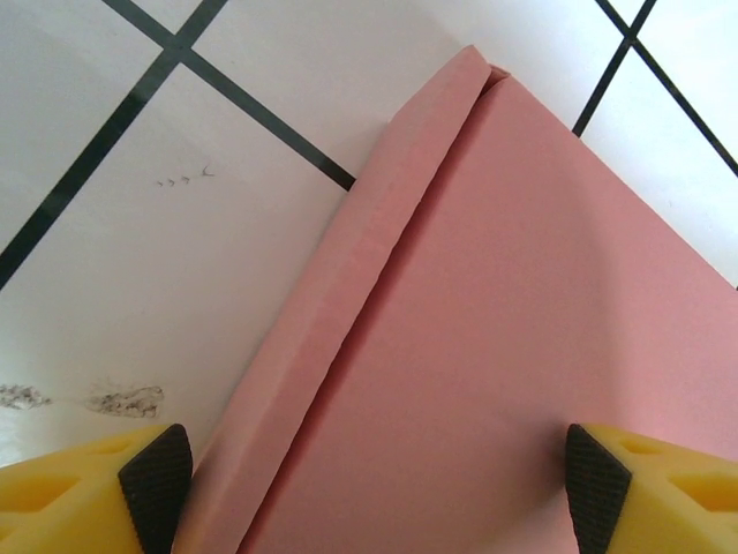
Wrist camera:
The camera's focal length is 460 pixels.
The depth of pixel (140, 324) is 99 millimeters.
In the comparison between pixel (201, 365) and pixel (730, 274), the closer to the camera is pixel (201, 365).
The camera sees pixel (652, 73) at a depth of 154 millimeters.
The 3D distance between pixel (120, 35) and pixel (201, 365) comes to 73 millimeters.
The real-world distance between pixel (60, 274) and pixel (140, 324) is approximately 19 millimeters.
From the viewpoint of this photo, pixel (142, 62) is 97 millimeters away.
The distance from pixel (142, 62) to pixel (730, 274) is 208 millimeters.
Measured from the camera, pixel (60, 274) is 93 millimeters away.
